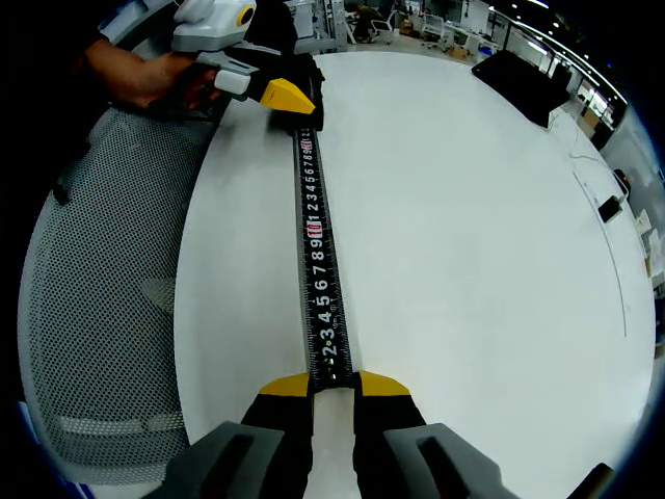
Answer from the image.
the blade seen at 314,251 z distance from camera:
5.3 inches
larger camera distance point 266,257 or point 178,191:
point 178,191
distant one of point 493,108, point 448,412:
point 493,108
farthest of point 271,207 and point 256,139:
point 256,139
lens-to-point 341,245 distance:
6.3 inches
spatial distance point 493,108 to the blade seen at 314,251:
15.5 inches
